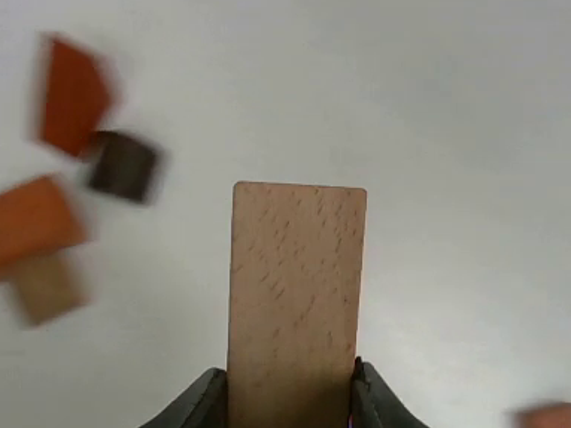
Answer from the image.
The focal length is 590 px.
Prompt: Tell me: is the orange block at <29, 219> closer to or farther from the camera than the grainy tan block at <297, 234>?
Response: Farther.

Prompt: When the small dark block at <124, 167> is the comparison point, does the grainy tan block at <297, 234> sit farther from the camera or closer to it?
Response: Closer.

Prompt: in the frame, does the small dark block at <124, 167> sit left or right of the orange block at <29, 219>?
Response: Right.

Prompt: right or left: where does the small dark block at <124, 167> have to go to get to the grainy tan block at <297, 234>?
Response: Right.

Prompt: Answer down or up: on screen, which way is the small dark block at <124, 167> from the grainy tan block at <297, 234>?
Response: Up.

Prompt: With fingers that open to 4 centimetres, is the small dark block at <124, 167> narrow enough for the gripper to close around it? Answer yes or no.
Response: Yes.

